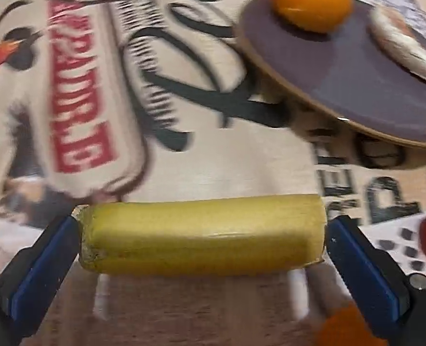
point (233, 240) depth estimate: 11.6 centimeters
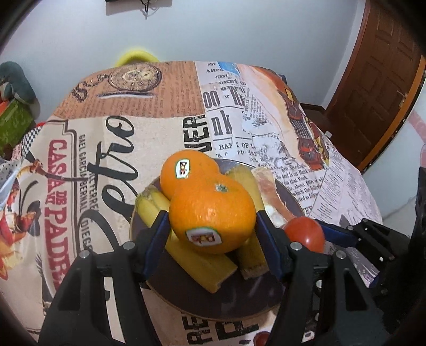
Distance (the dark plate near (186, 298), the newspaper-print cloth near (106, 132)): 26.3 centimeters
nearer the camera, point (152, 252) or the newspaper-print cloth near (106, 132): point (152, 252)
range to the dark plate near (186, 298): 10.4 centimeters
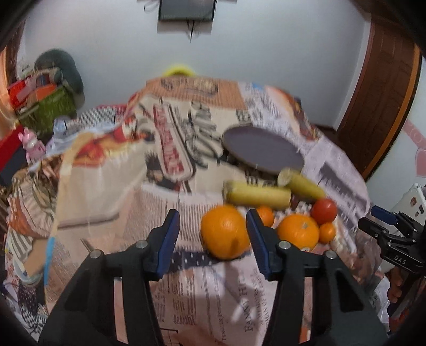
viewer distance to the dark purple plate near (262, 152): 35.6 centimeters
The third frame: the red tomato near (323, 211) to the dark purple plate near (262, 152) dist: 18.7 centimeters
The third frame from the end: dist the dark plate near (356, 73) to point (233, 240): 15.5 centimeters
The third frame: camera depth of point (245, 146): 36.2 centimeters
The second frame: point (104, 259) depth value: 6.2 centimeters
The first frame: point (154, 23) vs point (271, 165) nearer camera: point (271, 165)
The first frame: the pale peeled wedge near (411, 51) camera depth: 17.9 centimeters
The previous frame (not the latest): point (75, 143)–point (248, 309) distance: 33.0 centimeters
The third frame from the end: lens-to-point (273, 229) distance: 11.7 centimeters
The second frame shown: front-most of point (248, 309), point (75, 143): point (248, 309)
